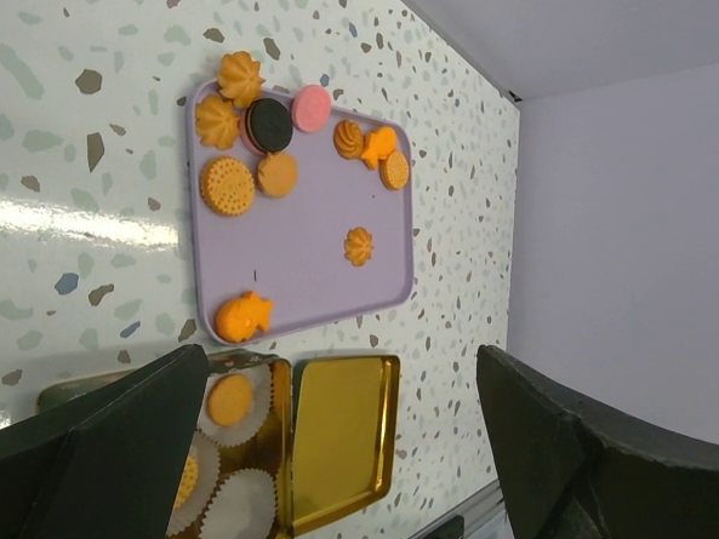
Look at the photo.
- is the spot at pixel (547, 148) behind the spot at pixel (280, 342) depth-wise
(yes/no)
- Yes.
- Depth comparison between the spot at pixel (327, 531) and the spot at pixel (270, 520): which is farther?
- My answer is the spot at pixel (327, 531).
- What's the depth to the spot at pixel (435, 99)?
- I'd estimate 26.2 inches.
- Need depth of the spot at pixel (409, 534) from the camera.
- 25.2 inches, roughly.
- How far off is the spot at pixel (131, 239) from whoever took this picture?
- Roughly 13.4 inches.
- If I drew a straight line from the spot at pixel (280, 342) to the spot at pixel (270, 520), how long would it be?
- That's roughly 6.1 inches.
